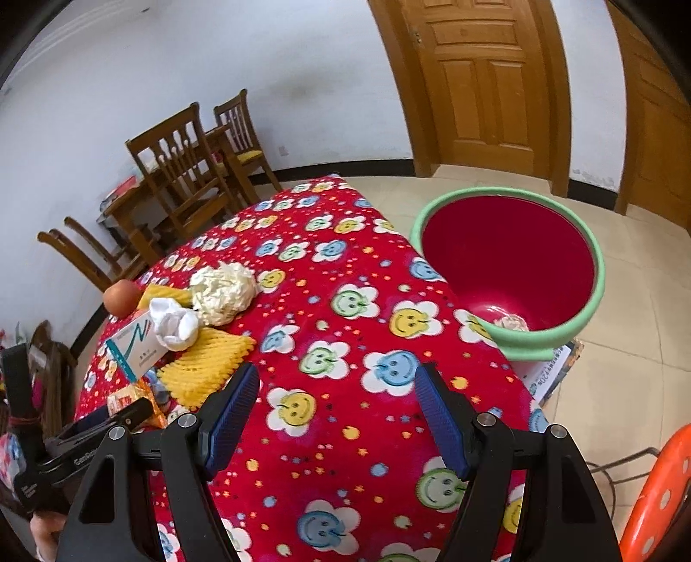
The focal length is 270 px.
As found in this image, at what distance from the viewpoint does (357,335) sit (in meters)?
0.202

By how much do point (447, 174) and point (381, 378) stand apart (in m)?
1.704

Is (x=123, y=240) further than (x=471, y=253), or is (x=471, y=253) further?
(x=123, y=240)

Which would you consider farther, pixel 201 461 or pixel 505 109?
pixel 505 109

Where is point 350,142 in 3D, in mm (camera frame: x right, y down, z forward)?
(74, -1069, 1650)

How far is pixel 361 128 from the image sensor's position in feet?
4.988

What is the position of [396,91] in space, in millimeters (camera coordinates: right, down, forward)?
(329, -1186, 1187)

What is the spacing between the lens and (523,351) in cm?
19.9

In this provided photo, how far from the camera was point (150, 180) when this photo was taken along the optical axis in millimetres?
886

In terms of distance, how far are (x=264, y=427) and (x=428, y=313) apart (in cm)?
14.8

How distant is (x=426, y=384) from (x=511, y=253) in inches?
14.87

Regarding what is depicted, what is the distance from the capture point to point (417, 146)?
140.3 cm

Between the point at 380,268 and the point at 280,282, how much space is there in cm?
10.7

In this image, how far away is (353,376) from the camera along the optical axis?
178mm

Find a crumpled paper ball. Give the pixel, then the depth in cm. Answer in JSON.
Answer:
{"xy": [511, 322], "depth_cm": 39.7}

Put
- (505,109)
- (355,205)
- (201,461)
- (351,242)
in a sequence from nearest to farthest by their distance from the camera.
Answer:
1. (201,461)
2. (351,242)
3. (355,205)
4. (505,109)

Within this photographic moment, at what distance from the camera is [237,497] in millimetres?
134

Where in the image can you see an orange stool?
(660,489)

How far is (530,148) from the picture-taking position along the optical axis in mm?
1135
